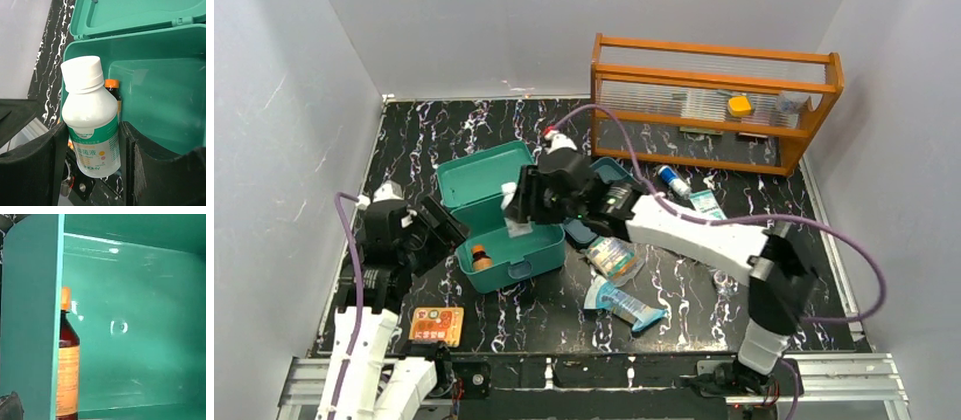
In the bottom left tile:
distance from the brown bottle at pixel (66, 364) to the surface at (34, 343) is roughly 2.6 inches
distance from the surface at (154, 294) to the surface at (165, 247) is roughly 1.6 inches
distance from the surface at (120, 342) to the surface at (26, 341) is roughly 5.2 inches
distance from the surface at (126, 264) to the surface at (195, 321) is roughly 3.6 inches
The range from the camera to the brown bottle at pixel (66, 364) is 10.6 inches.
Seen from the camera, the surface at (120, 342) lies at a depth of 13.4 inches.
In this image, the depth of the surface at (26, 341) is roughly 8.7 inches.
